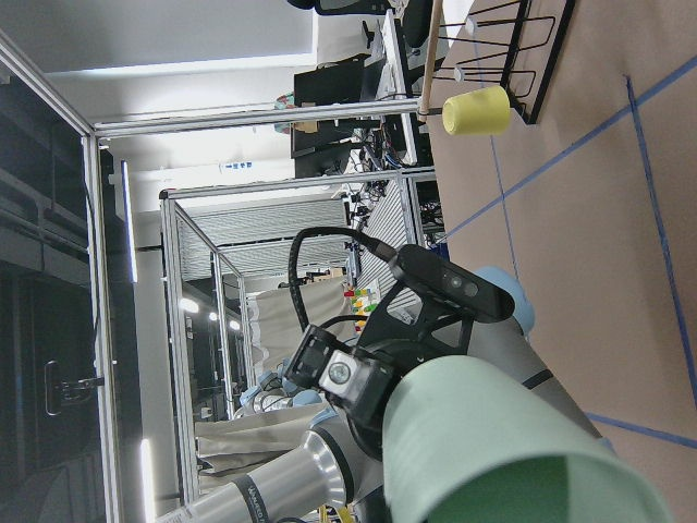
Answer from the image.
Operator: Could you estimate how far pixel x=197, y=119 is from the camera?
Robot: 1327 mm
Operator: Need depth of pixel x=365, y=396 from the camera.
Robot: 236 mm
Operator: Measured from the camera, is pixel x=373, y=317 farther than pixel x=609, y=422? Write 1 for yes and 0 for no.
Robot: 0
